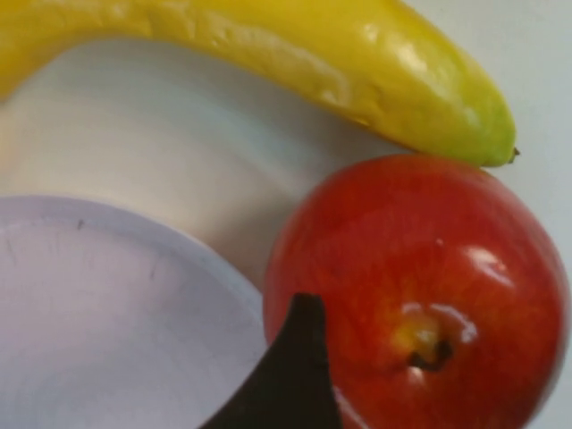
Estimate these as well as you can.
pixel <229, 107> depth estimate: 182 millimeters.
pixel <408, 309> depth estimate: 120 millimeters.
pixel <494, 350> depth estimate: 119 millimeters.
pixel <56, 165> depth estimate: 192 millimeters.
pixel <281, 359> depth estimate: 83 millimeters.
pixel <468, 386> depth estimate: 120 millimeters.
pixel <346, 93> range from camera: 151 millimeters.
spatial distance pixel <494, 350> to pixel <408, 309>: 20 millimeters.
